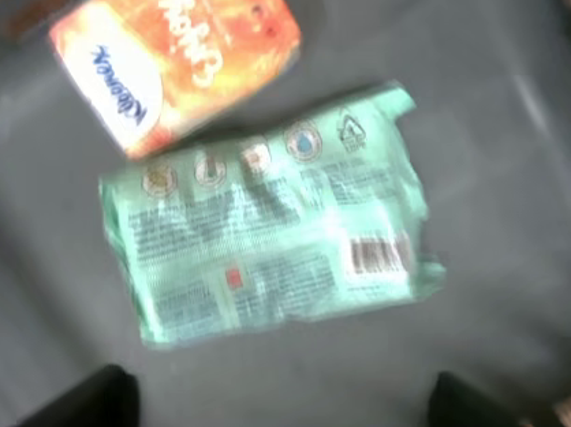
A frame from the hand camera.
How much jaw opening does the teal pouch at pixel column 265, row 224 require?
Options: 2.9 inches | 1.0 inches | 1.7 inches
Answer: 2.9 inches
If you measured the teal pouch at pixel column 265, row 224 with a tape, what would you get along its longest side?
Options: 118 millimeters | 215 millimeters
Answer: 118 millimeters
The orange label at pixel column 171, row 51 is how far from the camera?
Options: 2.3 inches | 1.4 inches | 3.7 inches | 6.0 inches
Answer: 6.0 inches
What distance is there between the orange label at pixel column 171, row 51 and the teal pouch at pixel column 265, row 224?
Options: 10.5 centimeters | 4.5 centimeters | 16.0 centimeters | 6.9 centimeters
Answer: 6.9 centimeters
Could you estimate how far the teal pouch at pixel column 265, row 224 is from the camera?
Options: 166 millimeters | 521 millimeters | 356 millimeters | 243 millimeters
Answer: 166 millimeters
